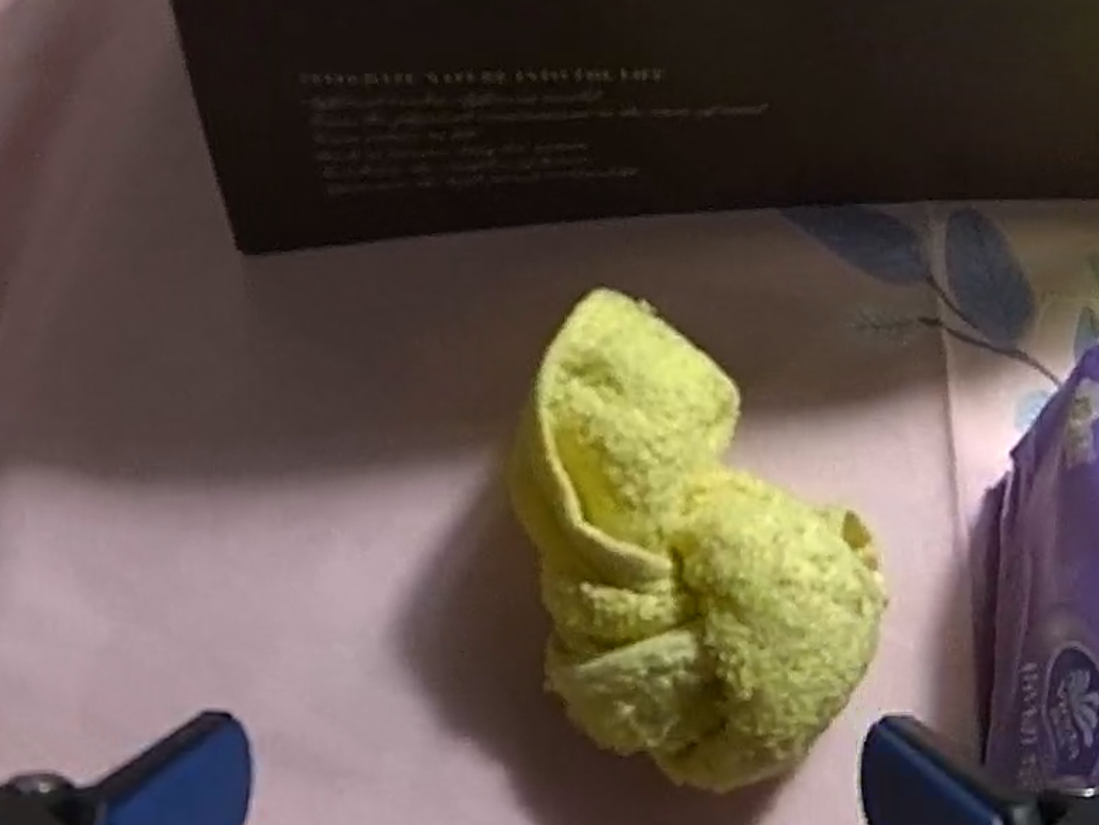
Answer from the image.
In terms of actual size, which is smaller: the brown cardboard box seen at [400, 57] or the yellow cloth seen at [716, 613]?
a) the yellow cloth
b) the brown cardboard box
a
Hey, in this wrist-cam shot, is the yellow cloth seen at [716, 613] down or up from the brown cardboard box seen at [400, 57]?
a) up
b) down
b
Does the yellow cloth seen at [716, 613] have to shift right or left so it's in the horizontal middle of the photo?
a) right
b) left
b
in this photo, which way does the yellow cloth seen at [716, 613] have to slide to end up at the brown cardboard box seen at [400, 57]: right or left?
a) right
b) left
b
